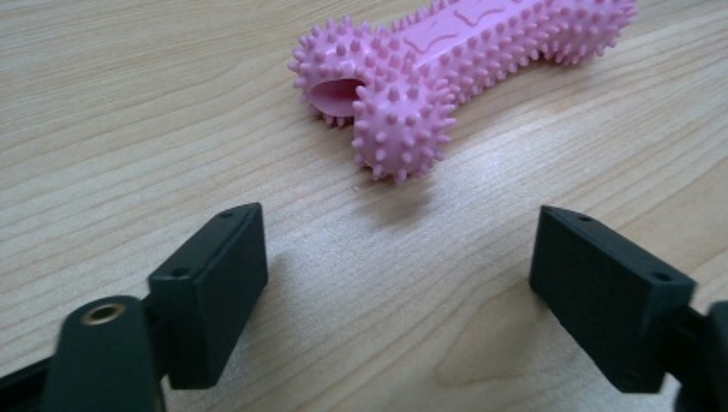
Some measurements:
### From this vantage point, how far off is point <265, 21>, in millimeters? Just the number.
159

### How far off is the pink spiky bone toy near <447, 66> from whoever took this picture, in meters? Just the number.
0.110

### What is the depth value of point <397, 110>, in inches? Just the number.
3.8

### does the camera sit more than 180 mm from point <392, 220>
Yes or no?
No

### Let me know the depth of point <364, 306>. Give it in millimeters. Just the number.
102

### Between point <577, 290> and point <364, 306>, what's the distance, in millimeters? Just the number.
52

